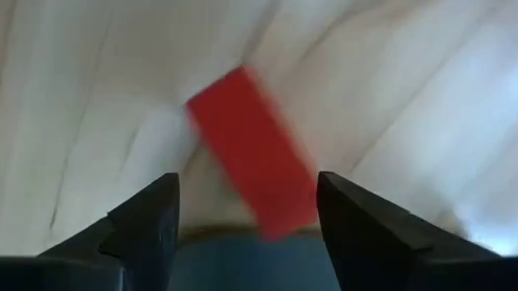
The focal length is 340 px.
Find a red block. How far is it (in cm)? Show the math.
Position in the image: (252, 150)
Endpoints: (214, 83), (306, 224)
Apparent span = √((306 − 214)² + (224 − 83)²) = 168 px
Physical span ≈ 6.8 cm
Distance = focal length × physical span / apparent span = 340 × 6.8 / 168 = 13.8 cm
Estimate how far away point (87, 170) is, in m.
0.144
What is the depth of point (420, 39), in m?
0.132
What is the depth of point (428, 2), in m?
0.126
